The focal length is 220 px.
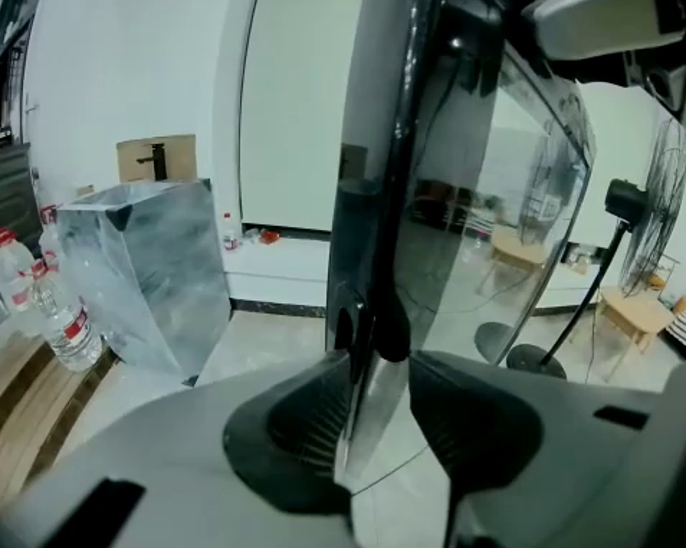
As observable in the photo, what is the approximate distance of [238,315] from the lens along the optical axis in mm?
1334

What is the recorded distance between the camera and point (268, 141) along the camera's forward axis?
101.1 cm

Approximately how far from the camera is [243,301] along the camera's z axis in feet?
4.363

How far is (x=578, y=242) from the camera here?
116.1cm

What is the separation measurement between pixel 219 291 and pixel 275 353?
44.8 cm

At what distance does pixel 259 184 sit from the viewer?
114.1 centimetres

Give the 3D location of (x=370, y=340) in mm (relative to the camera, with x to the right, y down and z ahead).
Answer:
(12, 30, 95)

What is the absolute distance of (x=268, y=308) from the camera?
1350 mm

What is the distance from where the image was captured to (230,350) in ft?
3.766

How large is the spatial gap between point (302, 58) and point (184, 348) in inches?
57.02

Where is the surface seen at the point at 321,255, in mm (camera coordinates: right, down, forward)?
(-128, -108, 1285)

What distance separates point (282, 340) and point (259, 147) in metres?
1.066

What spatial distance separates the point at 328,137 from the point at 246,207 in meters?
0.624

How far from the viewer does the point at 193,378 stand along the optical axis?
0.913 metres

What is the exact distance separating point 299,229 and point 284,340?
0.672m

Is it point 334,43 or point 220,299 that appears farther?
point 220,299

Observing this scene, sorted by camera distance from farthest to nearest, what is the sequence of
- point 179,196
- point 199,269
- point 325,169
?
point 325,169 > point 199,269 > point 179,196

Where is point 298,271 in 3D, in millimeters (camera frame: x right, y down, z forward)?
(-244, -14, 1200)

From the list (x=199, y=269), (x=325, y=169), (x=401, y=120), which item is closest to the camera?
(x=401, y=120)

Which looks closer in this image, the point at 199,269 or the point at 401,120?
the point at 401,120

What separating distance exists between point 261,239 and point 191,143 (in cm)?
65.9

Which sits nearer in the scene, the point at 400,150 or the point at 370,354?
the point at 400,150

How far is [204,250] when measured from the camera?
3.180 feet
